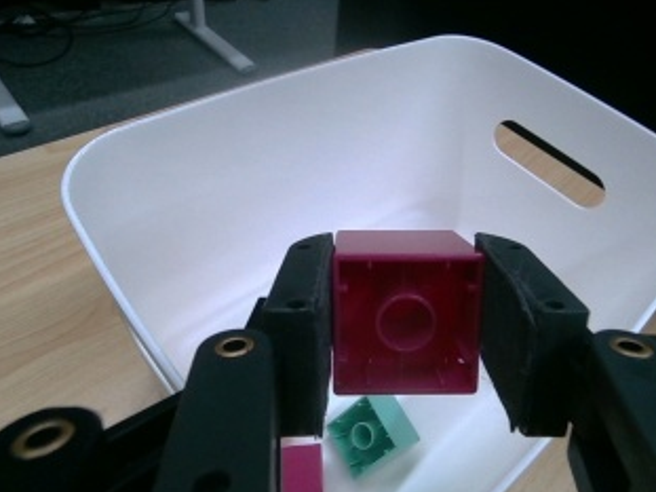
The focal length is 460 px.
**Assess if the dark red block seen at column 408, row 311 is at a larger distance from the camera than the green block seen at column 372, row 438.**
No

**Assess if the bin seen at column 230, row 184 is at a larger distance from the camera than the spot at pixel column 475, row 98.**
No

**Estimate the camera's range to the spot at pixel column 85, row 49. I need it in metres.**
It's roughly 1.687 metres from the lens.

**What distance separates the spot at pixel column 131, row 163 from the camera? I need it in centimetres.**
About 19.3 centimetres from the camera.

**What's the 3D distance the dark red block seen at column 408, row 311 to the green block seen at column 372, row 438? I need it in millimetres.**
Straight line: 168 millimetres.

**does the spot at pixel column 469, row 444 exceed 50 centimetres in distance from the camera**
No

